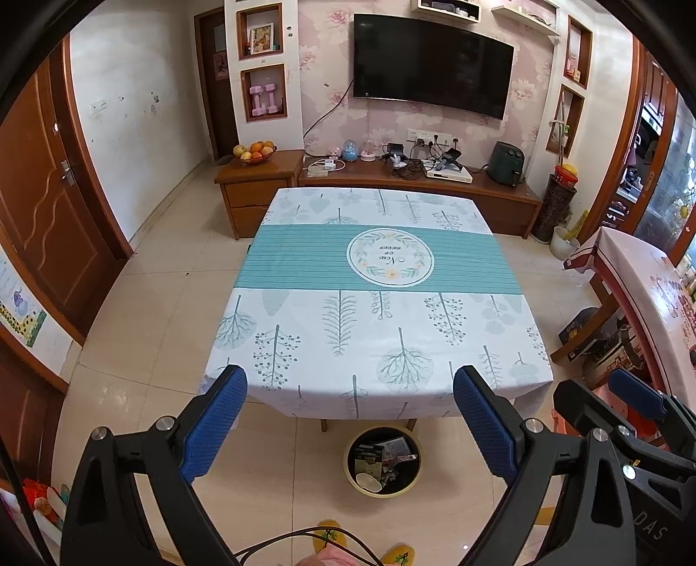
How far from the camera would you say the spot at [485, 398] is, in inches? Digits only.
3.3
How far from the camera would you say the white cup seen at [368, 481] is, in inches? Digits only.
26.5
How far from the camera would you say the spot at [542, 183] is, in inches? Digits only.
64.8
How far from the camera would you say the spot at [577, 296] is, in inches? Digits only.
56.1
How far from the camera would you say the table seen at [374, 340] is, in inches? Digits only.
18.4
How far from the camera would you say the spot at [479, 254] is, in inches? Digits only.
24.7
